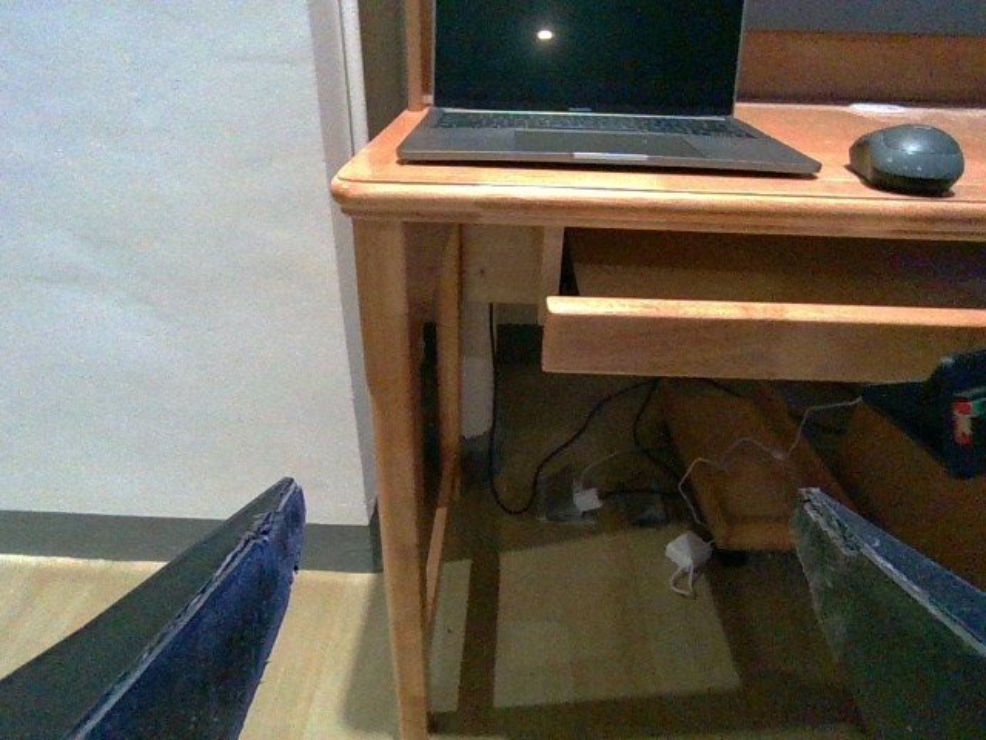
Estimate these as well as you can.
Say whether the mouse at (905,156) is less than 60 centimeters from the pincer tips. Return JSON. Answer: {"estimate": true}
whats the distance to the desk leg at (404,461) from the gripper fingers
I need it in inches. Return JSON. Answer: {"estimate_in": 17.5}
